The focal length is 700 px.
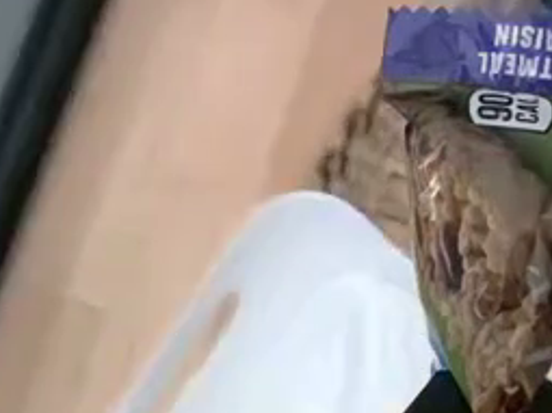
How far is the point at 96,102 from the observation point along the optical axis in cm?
36.3

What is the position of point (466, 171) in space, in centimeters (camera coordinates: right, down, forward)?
(2.5, -0.5, 9.2)

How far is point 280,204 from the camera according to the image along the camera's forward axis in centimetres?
22.3

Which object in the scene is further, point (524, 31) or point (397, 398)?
point (397, 398)

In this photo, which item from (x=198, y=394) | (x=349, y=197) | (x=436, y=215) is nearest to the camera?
(x=436, y=215)

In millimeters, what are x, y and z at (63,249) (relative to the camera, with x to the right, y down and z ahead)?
(-97, 21, 345)

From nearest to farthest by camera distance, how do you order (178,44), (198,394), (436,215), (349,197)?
1. (436,215)
2. (198,394)
3. (349,197)
4. (178,44)

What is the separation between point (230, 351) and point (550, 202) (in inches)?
7.46

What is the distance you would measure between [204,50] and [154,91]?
3.1cm

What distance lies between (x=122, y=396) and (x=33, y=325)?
56mm

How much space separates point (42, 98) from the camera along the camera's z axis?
0.357m

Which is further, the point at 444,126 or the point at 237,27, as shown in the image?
the point at 237,27

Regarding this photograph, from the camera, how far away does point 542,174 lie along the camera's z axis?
89 millimetres

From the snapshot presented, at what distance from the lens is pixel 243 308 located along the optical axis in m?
0.254

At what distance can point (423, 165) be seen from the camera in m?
0.097

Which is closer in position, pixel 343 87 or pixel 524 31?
pixel 524 31

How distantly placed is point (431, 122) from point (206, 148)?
24.9cm

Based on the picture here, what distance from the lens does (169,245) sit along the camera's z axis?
331 mm

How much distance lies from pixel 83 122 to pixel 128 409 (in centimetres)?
18.1

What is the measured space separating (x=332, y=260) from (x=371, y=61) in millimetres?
113

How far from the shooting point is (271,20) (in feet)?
1.158

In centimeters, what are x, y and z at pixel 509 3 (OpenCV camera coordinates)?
(10.8, -9.4, 32.0)

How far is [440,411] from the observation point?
0.081m
